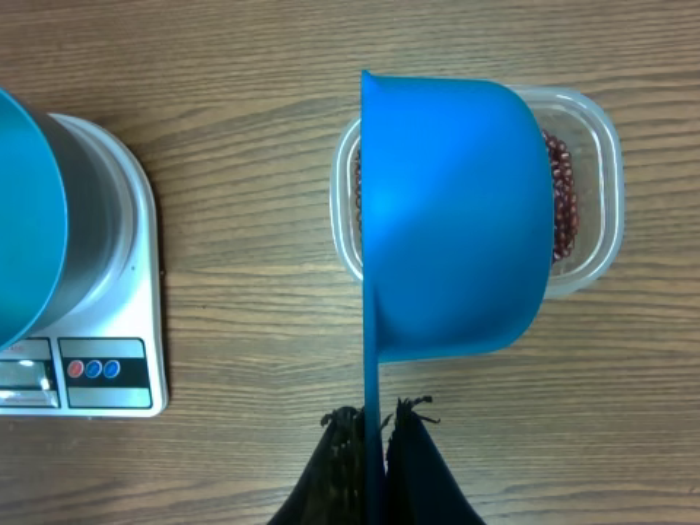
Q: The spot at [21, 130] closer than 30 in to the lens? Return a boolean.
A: True
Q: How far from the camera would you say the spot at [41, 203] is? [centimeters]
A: Around 34.0 cm.
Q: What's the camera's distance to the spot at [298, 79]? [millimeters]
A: 344 mm or so.
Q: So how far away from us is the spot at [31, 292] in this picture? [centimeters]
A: The camera is 34.3 cm from the spot at [31, 292].
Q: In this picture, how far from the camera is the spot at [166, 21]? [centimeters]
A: I'd say 35.9 cm.
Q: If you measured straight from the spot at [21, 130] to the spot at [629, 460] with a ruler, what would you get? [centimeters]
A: approx 46.9 cm
